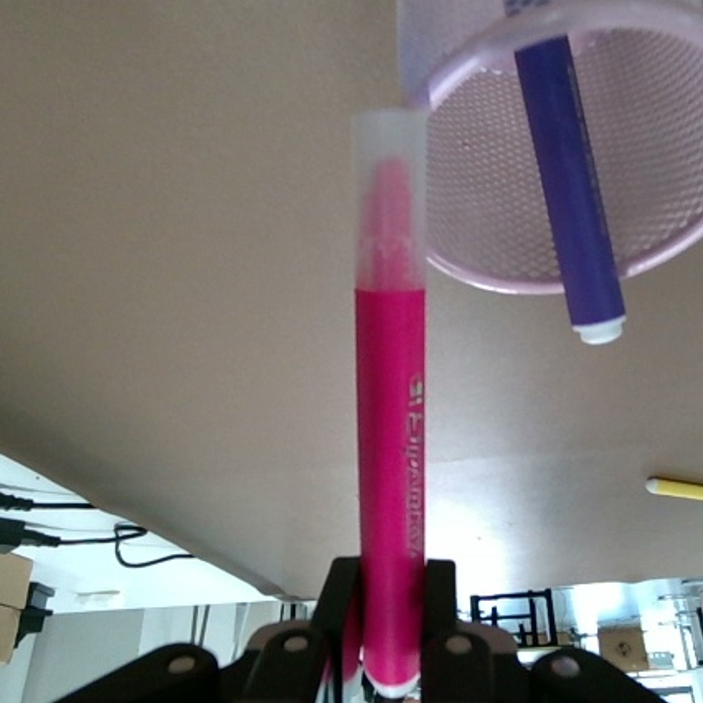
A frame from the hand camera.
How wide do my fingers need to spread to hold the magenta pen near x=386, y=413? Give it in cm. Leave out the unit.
1.4
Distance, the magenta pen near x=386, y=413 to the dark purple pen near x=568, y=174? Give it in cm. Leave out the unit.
7.7
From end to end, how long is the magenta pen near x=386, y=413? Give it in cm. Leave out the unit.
12.8
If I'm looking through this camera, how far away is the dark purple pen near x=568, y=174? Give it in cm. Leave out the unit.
16.0
